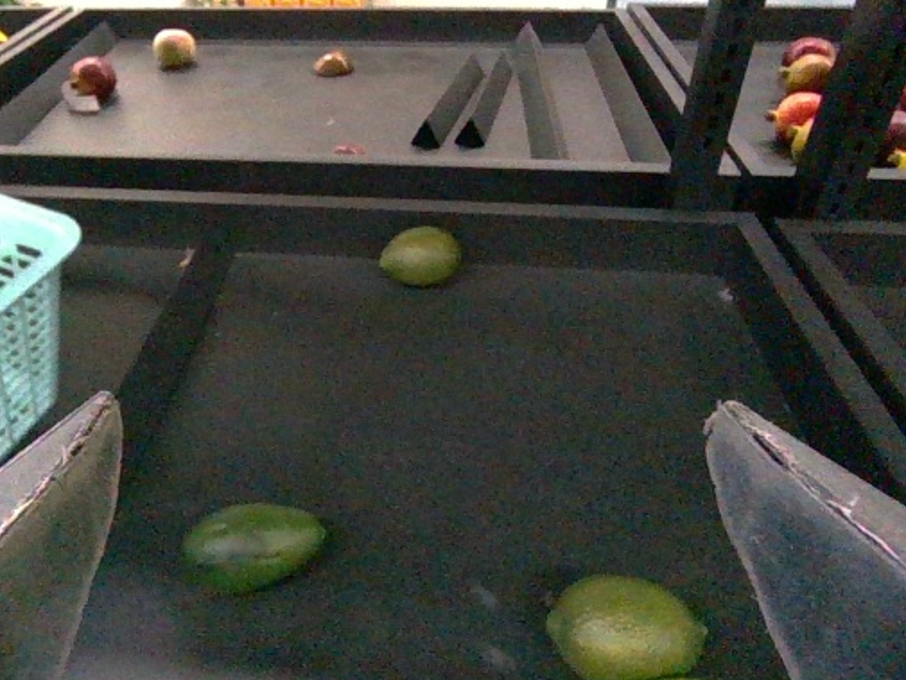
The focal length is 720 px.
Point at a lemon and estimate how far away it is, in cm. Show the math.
Location: (420, 255)
Edge pixels: (381, 256), (460, 256)
Apparent span = 460 - 381 = 79 px
Physical span ≈ 9.0 cm
Depth = focal length × physical span / apparent span = 720 × 9.0 / 79 = 82.0 cm
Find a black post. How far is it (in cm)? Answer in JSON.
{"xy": [736, 13], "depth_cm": 71.2}
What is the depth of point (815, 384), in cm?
61.7
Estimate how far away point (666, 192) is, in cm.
84.2
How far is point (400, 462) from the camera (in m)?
0.614
